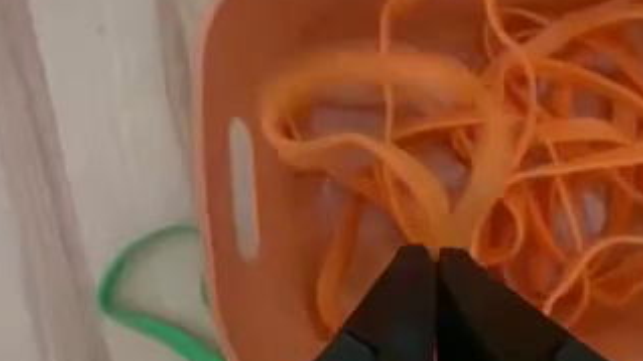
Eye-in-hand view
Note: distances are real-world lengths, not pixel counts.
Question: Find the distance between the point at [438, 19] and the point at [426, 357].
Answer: They're about 122 millimeters apart.

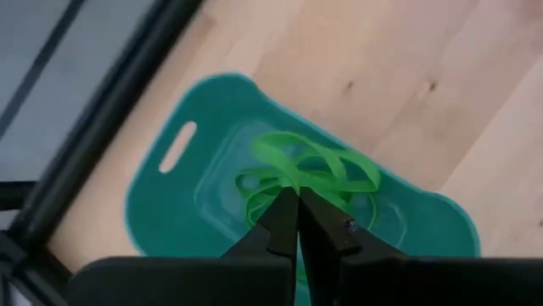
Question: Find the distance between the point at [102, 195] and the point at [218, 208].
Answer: They're about 97 millimeters apart.

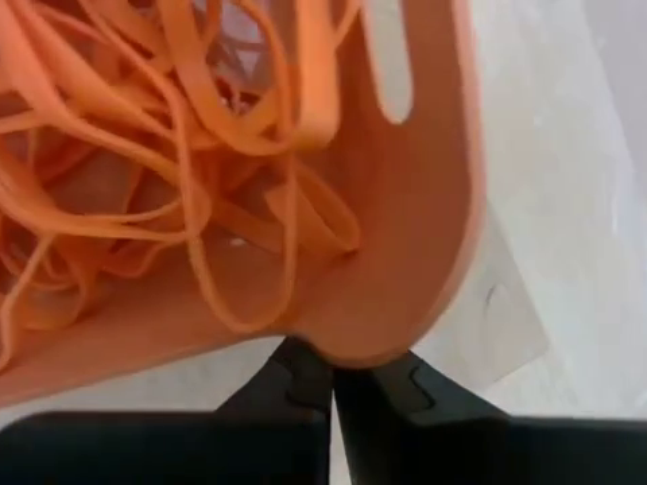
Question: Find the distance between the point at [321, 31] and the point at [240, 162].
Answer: They're about 31 millimeters apart.

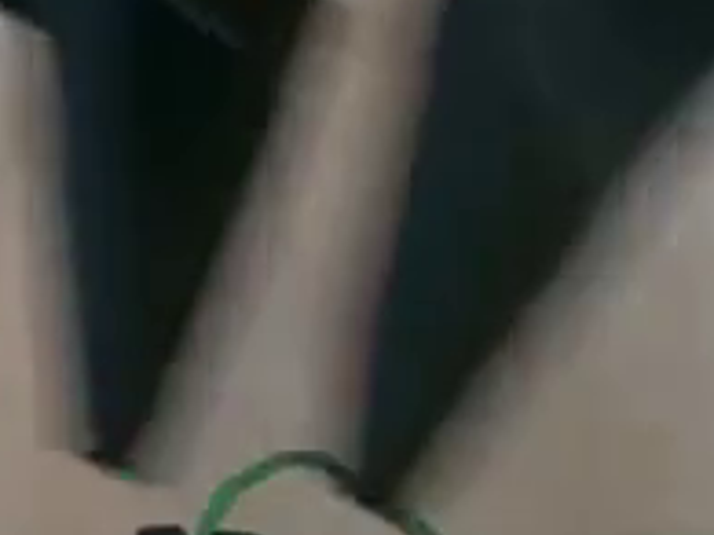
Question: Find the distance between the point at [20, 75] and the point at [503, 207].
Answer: They're about 307 millimeters apart.

